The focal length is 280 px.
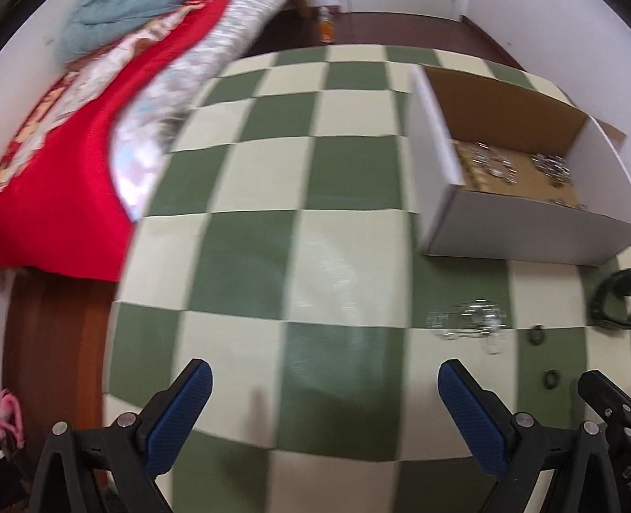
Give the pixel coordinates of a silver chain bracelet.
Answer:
(467,319)

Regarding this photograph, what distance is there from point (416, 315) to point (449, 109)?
16.5cm

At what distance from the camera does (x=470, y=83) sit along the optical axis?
0.506ft

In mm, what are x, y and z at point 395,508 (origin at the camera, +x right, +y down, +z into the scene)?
(46, 147, 106)

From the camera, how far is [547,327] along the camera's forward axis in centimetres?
13.5

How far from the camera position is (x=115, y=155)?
262 millimetres

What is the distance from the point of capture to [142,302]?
0.185 metres

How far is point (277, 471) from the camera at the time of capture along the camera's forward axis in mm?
126

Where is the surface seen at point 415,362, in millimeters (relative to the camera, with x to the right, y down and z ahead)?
(58, 61, 144)

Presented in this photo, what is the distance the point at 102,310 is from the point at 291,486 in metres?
0.904

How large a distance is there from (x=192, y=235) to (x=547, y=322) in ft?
0.893

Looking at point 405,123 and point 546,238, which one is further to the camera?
point 405,123

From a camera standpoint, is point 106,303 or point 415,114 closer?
point 415,114

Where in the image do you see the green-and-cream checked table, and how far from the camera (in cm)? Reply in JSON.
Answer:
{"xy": [322, 244], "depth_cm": 18.3}

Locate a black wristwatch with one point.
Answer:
(619, 301)

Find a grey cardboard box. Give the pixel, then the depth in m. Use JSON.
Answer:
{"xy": [524, 226], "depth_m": 0.120}

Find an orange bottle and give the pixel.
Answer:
(325, 24)

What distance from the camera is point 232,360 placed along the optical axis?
159 mm

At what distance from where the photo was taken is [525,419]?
0.055 m

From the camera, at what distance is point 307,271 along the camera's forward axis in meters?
0.177

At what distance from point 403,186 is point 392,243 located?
0.164ft

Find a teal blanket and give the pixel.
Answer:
[128, 10]
